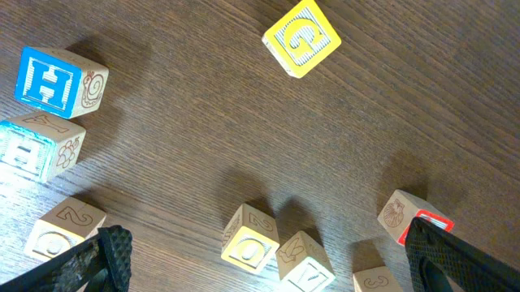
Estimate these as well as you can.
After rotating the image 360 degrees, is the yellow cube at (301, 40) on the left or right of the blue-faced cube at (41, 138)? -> right
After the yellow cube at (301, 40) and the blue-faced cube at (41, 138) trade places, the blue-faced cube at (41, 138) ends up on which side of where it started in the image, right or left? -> right
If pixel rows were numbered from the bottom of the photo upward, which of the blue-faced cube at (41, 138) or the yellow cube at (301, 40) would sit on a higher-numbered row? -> the yellow cube
